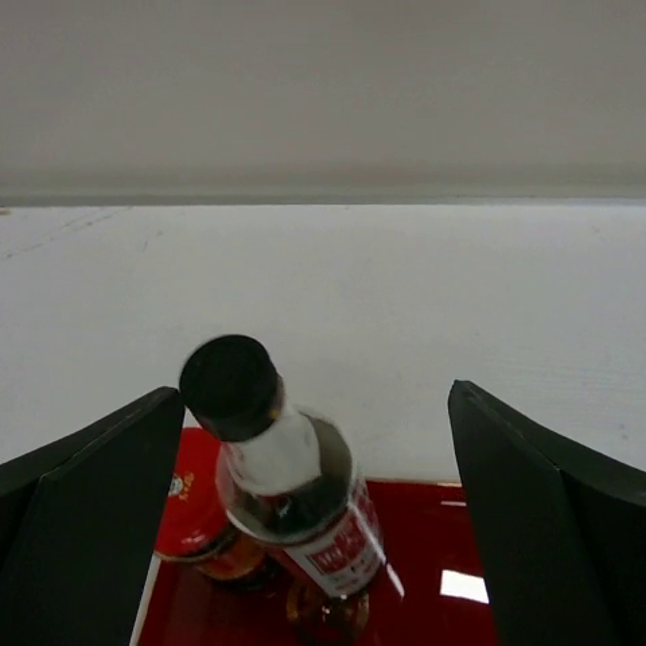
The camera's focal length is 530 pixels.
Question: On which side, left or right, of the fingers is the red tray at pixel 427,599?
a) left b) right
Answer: b)

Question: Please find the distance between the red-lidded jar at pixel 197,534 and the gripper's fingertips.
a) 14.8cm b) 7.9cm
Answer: a)

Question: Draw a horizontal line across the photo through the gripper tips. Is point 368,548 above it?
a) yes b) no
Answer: b)

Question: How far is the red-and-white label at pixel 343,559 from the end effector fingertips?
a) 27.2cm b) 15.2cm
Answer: b)

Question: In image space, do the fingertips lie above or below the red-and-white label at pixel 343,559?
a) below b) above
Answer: b)

